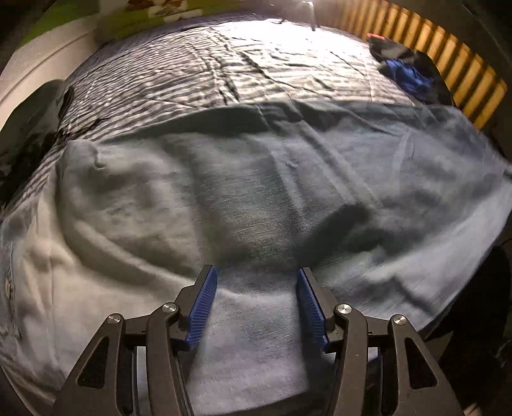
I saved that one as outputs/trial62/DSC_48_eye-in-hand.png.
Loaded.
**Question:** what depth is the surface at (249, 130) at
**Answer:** Roughly 18.6 centimeters from the viewpoint.

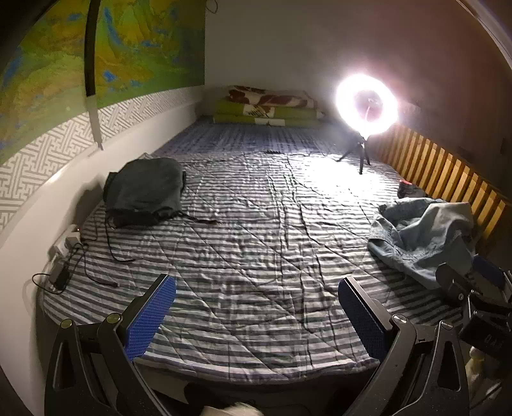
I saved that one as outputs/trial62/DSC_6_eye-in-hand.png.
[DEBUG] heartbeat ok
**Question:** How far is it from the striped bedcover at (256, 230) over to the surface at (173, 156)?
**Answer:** About 70.2 centimeters apart.

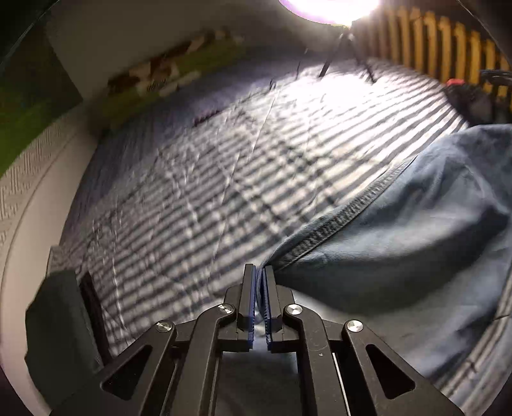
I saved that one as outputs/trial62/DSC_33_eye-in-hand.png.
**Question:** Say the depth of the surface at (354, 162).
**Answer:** 23.0 centimeters.

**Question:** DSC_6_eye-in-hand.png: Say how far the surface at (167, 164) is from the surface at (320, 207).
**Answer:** Close to 54.5 centimeters.

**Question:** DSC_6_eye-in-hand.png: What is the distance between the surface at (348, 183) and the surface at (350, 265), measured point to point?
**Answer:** Best guess: 42.4 centimeters.

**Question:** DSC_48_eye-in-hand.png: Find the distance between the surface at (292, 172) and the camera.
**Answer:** Close to 16.1 centimeters.

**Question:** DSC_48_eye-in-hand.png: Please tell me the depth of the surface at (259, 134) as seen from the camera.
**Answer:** It's 18.4 centimeters away.

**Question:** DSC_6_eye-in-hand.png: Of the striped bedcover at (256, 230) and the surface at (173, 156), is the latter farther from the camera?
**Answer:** Yes.

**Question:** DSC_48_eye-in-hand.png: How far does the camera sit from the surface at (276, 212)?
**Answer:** I'd say 14.3 centimeters.

